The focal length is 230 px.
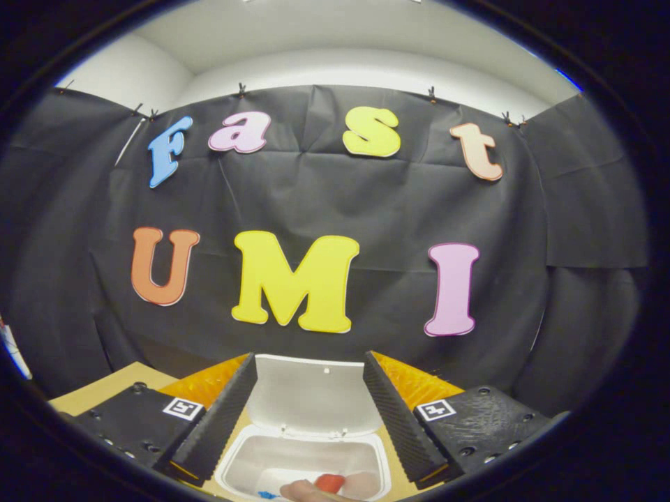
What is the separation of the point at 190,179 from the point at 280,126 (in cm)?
38.0

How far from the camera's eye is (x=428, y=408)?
61 millimetres

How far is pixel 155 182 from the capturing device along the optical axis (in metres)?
0.608

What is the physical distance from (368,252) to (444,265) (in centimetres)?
22.4

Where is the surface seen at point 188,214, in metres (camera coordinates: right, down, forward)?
(-0.478, -0.144, 0.612)

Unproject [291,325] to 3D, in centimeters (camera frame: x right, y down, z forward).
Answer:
(-12.1, 24.0, 59.4)

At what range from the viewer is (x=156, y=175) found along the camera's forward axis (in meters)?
0.610

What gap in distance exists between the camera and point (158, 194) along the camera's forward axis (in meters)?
0.607

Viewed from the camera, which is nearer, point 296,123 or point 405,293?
point 405,293

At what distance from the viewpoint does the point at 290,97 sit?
65.7 centimetres

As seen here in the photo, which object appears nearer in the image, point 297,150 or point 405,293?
point 405,293

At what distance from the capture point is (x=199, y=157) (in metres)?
0.629

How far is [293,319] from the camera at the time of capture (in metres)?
0.595

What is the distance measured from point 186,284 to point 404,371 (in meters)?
0.702

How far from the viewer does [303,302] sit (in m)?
0.599

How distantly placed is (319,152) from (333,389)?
68.6 cm

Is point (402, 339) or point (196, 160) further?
point (196, 160)

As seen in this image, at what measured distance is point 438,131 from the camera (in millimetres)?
626

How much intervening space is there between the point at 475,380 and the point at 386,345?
1.408ft

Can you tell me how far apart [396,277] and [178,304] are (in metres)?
0.687

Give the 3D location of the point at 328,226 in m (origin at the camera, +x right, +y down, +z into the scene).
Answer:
(-0.018, -0.078, 0.614)
